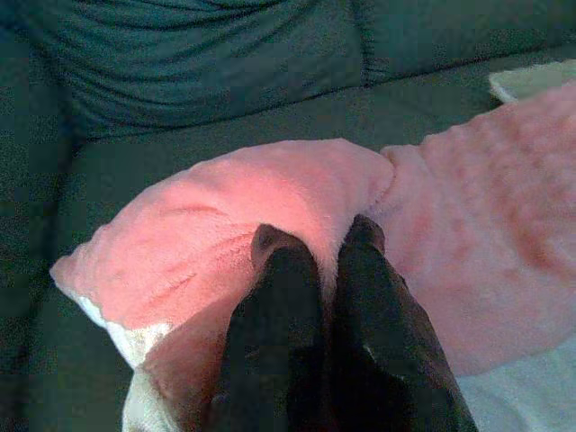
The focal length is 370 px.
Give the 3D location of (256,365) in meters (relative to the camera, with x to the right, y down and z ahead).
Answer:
(-0.005, 0.022, 0.054)

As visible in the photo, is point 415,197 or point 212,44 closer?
point 415,197

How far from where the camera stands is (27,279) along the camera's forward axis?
10.64 inches

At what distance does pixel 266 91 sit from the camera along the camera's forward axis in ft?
1.76

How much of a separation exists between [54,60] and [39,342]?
1.254ft

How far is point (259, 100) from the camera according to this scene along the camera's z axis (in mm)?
537

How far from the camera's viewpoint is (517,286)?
113mm

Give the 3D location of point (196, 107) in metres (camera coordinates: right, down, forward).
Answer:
(-0.133, -0.149, 0.504)

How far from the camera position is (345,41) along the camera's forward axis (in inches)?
22.74

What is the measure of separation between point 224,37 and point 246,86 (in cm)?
6.9

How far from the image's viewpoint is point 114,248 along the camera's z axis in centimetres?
14.9

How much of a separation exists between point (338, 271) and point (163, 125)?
0.49m

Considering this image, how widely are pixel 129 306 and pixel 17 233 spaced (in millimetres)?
218

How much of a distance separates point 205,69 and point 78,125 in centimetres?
18.9

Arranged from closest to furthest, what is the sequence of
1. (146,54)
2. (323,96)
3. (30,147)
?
(30,147) → (146,54) → (323,96)

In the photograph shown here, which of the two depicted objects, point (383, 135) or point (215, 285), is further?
point (383, 135)

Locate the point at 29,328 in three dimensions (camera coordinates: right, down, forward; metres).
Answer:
(-0.183, 0.078, 0.249)

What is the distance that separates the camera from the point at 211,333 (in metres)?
0.07

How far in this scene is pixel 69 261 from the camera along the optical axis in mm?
210

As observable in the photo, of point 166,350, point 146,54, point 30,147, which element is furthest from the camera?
point 146,54

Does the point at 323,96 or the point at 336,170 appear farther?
the point at 323,96

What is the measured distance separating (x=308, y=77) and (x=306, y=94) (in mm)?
25

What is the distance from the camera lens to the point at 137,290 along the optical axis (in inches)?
5.16
